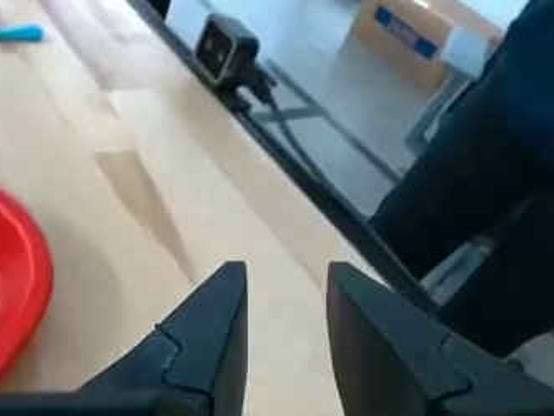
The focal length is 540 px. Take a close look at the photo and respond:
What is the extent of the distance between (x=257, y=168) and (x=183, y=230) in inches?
3.89

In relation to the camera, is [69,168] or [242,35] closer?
[69,168]

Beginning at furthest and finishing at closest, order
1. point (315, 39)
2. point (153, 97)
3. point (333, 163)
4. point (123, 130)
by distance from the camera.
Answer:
point (315, 39) > point (333, 163) > point (153, 97) > point (123, 130)

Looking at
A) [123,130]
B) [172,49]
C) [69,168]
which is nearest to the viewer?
[69,168]

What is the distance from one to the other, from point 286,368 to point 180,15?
2.704 meters

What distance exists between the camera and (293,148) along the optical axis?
0.427m

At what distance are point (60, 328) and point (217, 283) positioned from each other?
0.187 meters

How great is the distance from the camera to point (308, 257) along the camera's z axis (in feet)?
1.168

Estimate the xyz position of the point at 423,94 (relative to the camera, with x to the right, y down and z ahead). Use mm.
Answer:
(832, -654, 3138)

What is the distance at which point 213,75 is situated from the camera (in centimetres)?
46.1

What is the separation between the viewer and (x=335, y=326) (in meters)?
0.098

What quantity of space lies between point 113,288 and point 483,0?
363.2 centimetres

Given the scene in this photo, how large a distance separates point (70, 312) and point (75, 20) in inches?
12.55

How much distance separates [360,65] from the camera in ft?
10.153

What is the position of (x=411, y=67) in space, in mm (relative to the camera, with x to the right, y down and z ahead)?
(786, -829, 3216)

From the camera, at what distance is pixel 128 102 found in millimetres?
409

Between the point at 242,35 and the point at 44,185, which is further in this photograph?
the point at 242,35

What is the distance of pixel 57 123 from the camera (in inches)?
14.15

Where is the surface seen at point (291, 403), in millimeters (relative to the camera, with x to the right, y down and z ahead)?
(7, 97, 271)

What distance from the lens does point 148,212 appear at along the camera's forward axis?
33.2 cm

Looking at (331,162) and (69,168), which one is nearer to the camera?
(69,168)

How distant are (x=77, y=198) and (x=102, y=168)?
3.5 centimetres

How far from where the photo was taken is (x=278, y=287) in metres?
0.326
